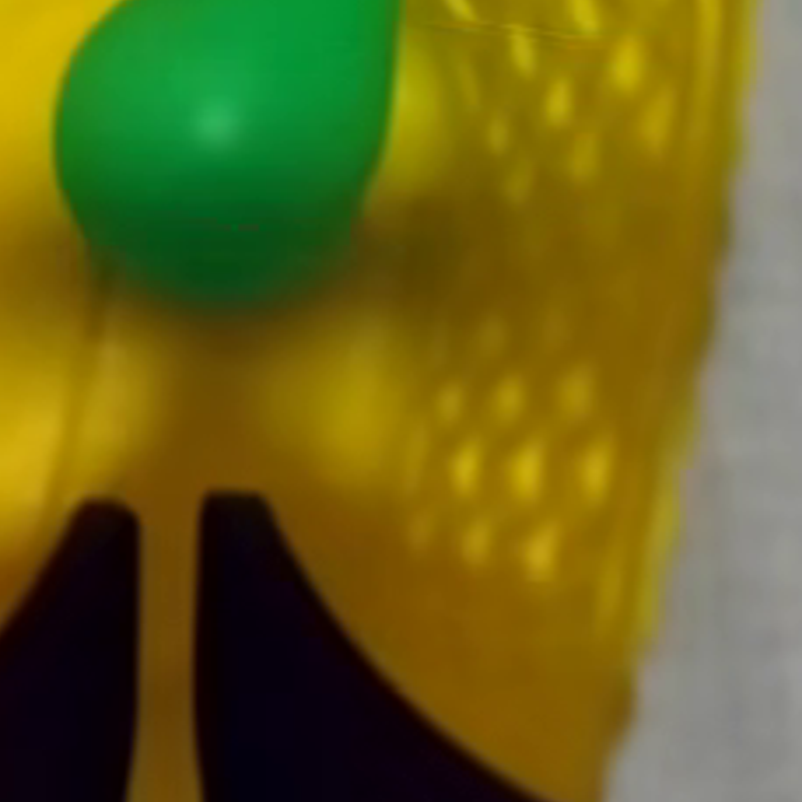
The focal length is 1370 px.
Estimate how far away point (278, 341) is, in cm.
28.8
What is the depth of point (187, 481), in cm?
28.1
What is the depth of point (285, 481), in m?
0.282
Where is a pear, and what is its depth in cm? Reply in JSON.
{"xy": [236, 117], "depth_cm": 23.8}
